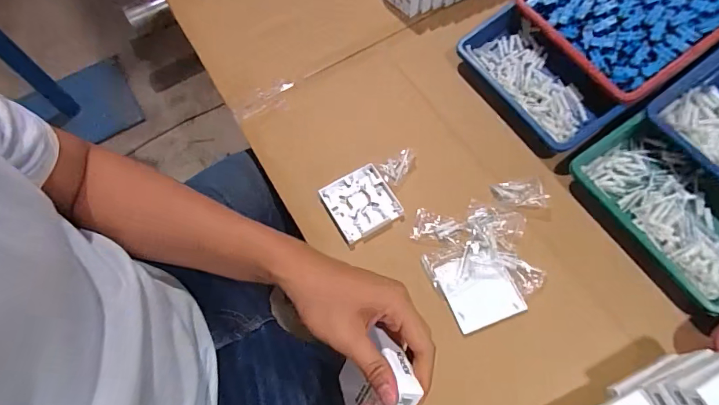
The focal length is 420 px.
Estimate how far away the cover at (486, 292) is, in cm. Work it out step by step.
Edge pixels: (454, 259), (487, 326)
True size ≈ 9.3 cm
Size in the image = √((487 − 454)² + (326 − 259)²) = 75 px
Depth = focal length × true size ÷ size in the image = 420 × 9.3 ÷ 75 = 52.1 cm
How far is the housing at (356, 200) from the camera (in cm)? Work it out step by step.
Edge pixels: (332, 221), (390, 187)
True size ≈ 9.1 cm
Size in the image = √((390 − 332)² + (221 − 187)²) = 67 px
Depth = focal length × true size ÷ size in the image = 420 × 9.1 ÷ 67 = 57.0 cm
